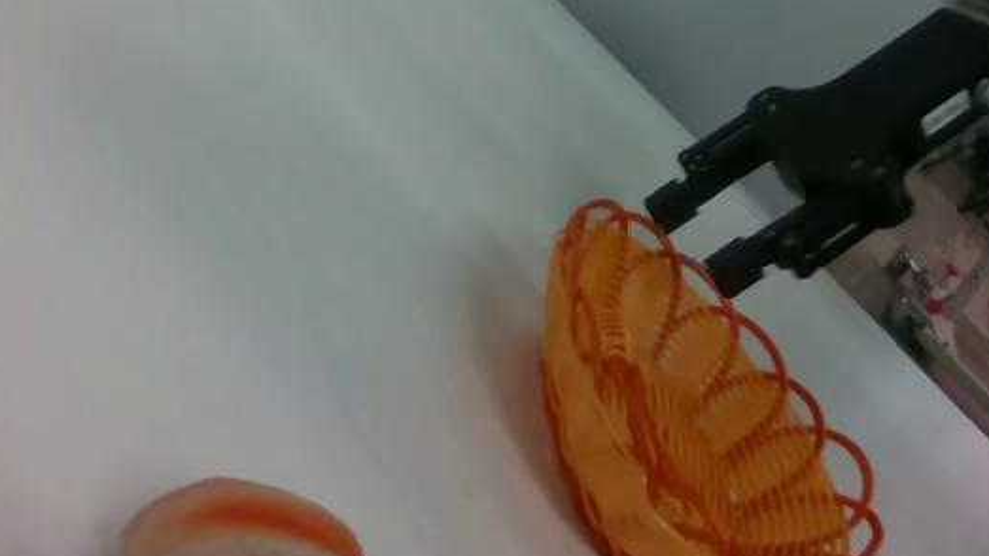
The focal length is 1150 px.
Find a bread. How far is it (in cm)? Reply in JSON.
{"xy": [242, 547], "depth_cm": 22.4}
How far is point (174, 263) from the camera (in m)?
0.345
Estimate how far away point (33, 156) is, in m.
0.338
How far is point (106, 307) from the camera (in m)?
0.312
